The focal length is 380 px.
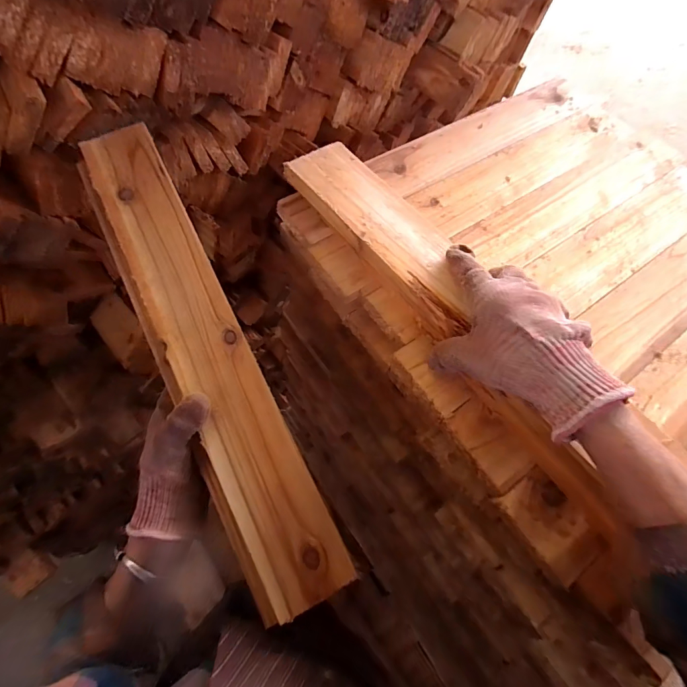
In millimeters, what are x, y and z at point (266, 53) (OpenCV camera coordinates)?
(-105, -389, 495)

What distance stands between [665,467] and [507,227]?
290 mm

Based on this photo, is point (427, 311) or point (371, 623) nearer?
point (427, 311)

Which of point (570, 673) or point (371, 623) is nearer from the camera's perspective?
point (570, 673)

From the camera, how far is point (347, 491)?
0.971 meters

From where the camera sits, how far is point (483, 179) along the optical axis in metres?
0.474

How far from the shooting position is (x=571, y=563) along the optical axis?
1.008ft

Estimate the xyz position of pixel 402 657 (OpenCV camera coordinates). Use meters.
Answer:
(0.162, 0.893, 1.136)

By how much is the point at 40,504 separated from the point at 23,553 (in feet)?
0.504

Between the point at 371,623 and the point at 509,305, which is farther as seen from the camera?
the point at 371,623

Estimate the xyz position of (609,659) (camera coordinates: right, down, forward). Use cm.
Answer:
(21.1, 25.3, 33.1)

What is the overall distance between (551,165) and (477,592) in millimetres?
548

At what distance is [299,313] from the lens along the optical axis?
0.570 m

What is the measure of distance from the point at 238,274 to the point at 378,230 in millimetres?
490

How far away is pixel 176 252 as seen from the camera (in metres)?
0.369

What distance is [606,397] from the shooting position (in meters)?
0.243

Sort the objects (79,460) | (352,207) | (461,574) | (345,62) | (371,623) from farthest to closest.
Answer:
(371,623), (79,460), (345,62), (461,574), (352,207)

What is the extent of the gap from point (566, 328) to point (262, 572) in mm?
300

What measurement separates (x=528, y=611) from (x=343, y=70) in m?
0.787

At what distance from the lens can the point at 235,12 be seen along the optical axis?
43.8 cm

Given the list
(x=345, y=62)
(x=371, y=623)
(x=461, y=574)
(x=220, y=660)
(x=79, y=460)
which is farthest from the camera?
(x=371, y=623)

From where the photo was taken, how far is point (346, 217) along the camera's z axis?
368 millimetres

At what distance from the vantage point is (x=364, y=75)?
638 millimetres
